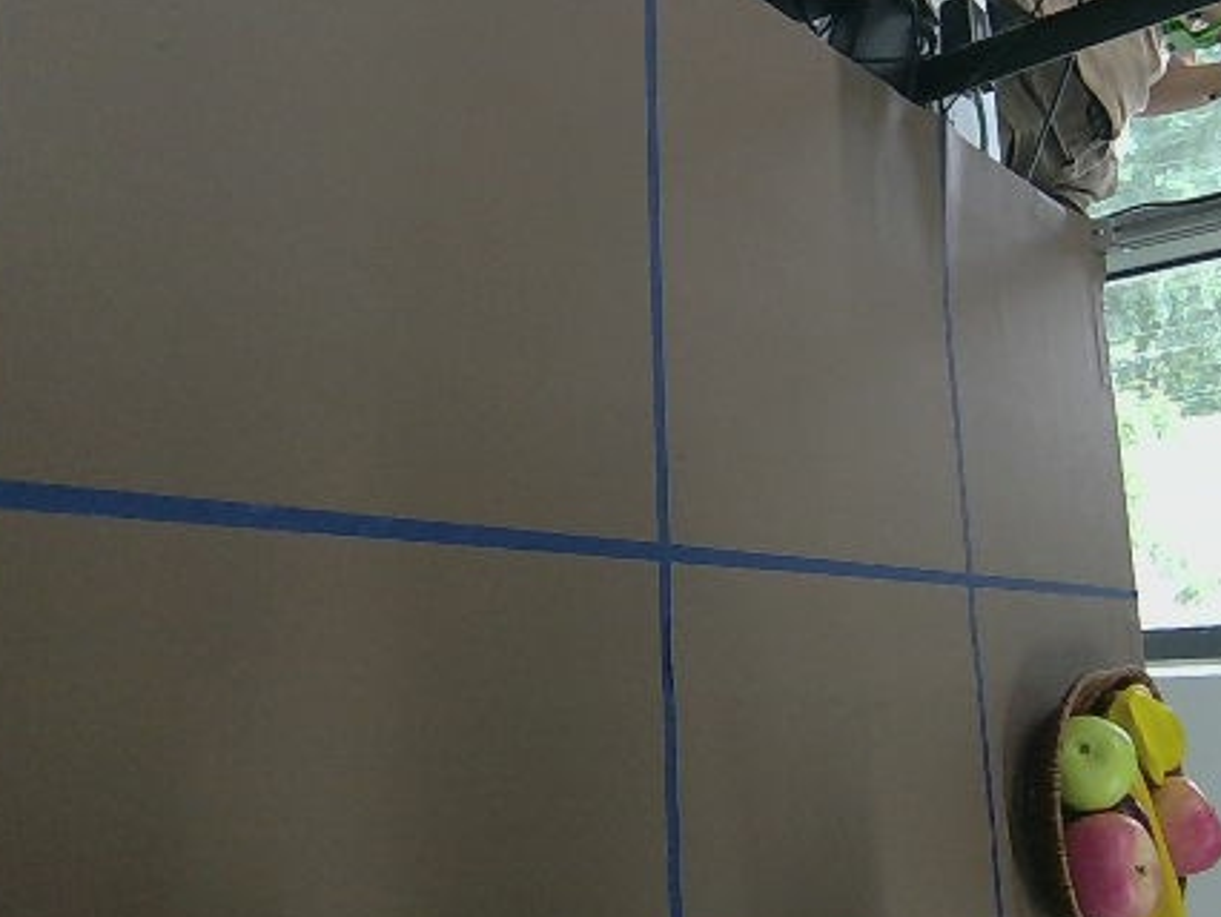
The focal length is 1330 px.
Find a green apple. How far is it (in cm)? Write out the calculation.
Position in the image: (1096, 746)
Edge pixels: (1097, 717), (1097, 809)
Apparent size = 809 - 717 = 92 px
Real size ≈ 7.3 cm
Depth = focal length · real size / apparent size = 1330 · 7.3 / 92 = 105.5 cm
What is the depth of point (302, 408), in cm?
56.2
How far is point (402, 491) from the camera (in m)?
0.600
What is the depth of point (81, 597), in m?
0.471
